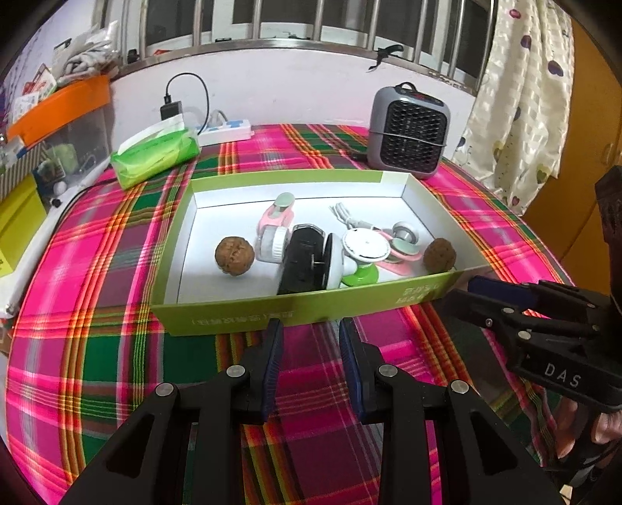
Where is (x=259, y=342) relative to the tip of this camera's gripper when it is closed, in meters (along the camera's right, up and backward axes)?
(-0.032, -0.014, -0.010)

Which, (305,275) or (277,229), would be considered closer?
(305,275)

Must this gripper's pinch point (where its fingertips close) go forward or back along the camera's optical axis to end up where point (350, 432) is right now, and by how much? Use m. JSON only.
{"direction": "back", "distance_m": 0.025}

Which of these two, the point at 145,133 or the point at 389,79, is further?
the point at 389,79

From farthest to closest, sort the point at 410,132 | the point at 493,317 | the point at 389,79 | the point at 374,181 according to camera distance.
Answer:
the point at 389,79 > the point at 410,132 > the point at 374,181 > the point at 493,317

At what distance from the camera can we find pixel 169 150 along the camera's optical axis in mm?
278

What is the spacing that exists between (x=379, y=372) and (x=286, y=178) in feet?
0.65

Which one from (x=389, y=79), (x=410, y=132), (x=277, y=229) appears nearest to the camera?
(x=277, y=229)

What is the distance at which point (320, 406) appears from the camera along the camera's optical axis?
0.12 metres

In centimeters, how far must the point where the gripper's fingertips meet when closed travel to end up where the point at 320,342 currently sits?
2.0

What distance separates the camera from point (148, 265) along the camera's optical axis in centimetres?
17.2

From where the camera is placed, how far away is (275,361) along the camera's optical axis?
0.09m

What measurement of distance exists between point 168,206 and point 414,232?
254mm

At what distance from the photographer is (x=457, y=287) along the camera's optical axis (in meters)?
0.17

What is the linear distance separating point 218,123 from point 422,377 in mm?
498

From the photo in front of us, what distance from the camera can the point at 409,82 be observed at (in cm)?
27.0

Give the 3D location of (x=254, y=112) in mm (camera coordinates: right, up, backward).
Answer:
(-134, 360, -476)

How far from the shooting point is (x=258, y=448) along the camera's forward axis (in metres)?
0.10

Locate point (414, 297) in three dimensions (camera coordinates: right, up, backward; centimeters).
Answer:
(7.3, -2.4, -15.8)

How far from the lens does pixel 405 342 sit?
14.7cm

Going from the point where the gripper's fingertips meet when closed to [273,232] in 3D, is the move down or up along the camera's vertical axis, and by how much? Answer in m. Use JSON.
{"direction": "up", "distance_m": 0.057}

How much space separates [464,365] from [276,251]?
159 mm

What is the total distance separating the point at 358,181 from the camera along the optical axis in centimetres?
24.1

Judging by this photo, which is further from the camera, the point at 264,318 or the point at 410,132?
the point at 410,132

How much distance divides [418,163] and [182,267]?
0.33 metres

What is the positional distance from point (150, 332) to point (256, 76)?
55.2cm

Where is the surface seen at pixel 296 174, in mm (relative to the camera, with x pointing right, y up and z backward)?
(-15, 87, -222)
